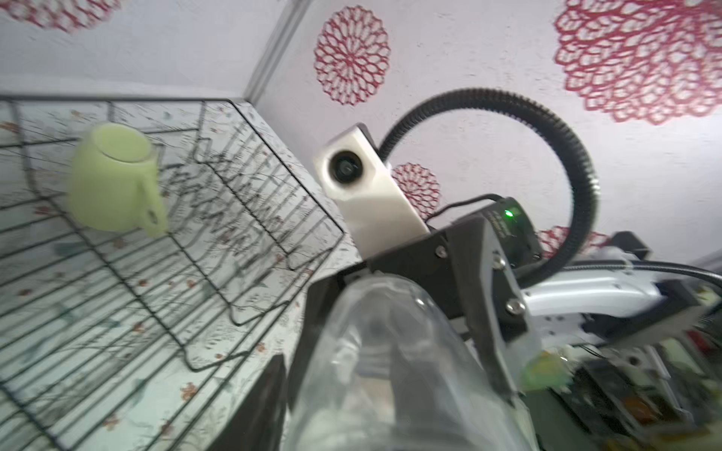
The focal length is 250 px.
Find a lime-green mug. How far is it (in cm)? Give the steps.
Location: (114, 198)
Edge pixels: (115, 231), (129, 127)
Size in pixels = √((129 - 115)² + (231 - 127)²) = 105 px
Physical size ≈ 11.8 cm
Distance = focal length × physical size / size in pixels = 250 × 11.8 / 105 = 28.1 cm
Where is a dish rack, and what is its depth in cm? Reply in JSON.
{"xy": [136, 320], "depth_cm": 29.5}
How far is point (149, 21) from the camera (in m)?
0.413
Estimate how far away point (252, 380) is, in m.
0.079
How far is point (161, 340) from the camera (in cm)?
30.0
